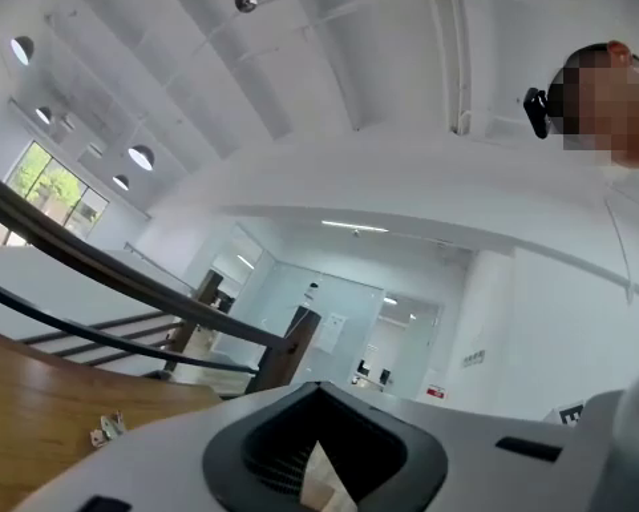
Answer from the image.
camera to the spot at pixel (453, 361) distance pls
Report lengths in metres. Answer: about 1.827 m
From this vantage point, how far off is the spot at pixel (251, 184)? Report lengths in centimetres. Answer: about 264.4 cm
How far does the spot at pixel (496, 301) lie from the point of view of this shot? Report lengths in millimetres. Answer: about 1265 mm
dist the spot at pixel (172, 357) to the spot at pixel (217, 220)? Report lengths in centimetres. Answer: about 295.3 cm
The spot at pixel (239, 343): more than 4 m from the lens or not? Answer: no
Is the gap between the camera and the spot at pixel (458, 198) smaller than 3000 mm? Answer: yes
